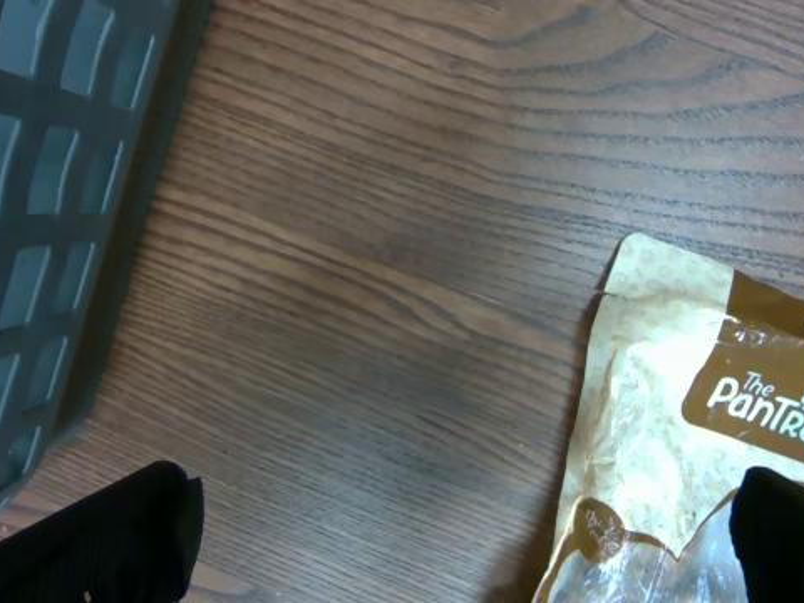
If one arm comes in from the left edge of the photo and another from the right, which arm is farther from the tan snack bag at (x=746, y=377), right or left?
Left
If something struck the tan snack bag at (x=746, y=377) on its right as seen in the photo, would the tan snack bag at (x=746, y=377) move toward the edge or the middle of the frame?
The middle
